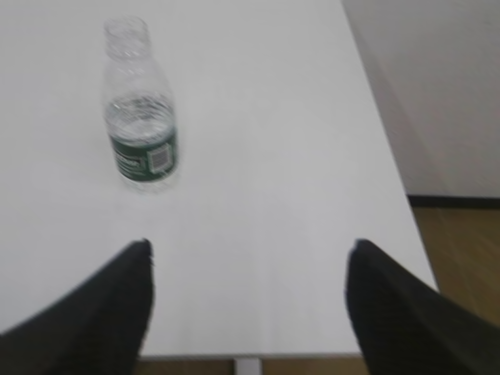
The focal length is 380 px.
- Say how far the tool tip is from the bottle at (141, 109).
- The bottle at (141, 109) lies roughly 22 cm from the fingertips.
